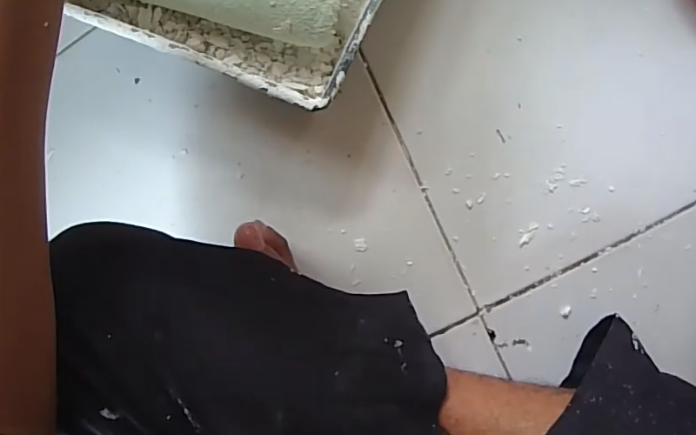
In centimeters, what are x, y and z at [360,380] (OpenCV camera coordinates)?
(0.6, 11.2, 35.9)

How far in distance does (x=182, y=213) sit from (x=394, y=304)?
0.20 meters

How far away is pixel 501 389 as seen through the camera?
0.44m

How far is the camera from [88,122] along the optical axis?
0.46 metres

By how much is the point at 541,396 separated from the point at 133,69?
467mm

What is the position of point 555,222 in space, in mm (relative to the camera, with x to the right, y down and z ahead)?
(190, 4, 467)

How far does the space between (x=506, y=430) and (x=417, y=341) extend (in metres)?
0.11

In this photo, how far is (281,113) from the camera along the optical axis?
0.45 metres

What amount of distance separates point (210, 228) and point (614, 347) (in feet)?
1.23

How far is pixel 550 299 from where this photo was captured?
1.577 feet

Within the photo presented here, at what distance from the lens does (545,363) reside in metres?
0.50

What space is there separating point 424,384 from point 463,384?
49mm

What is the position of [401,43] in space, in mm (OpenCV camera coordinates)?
(41, -147, 436)

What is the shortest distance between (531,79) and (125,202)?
0.38m

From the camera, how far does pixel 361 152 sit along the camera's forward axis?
455 mm

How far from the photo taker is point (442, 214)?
1.532 ft

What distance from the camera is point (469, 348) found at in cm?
49.4

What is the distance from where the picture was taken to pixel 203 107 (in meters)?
0.45
